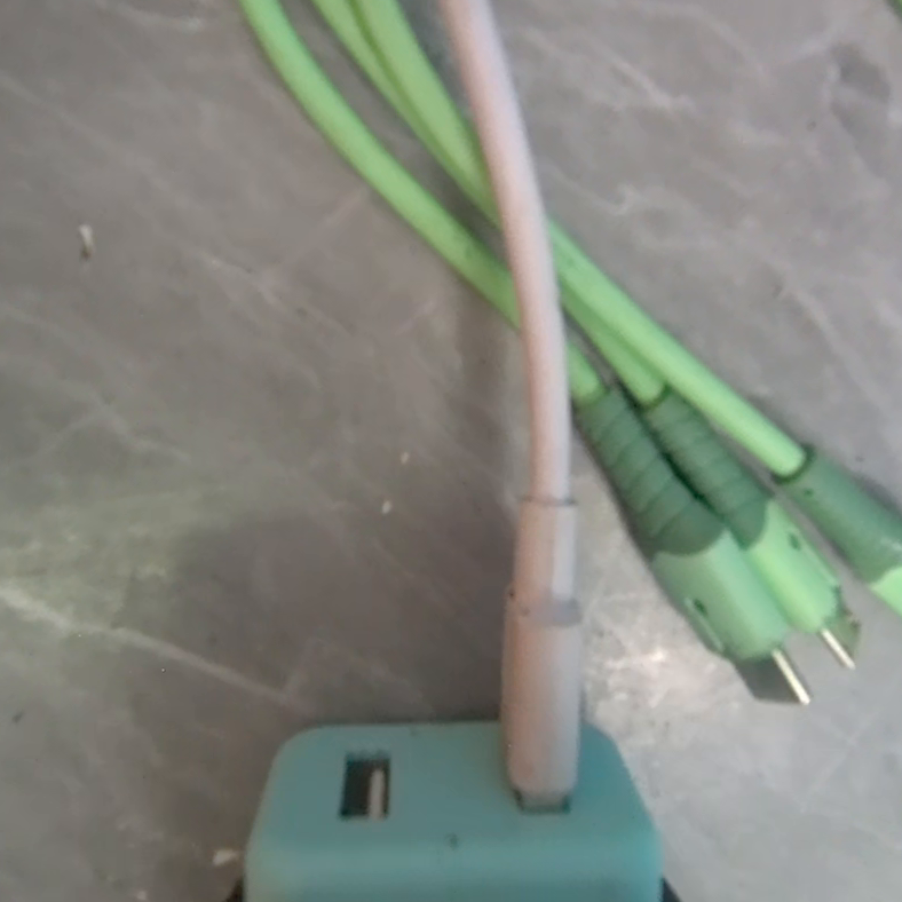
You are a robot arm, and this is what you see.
Would a gripper starting at the left edge of the image have less or more risk of hitting the green plug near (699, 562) than one at the right edge?
a. more
b. less
b
In a right-to-left scan of the image, is the green plug met before or after the midpoint?
a. after
b. before
b
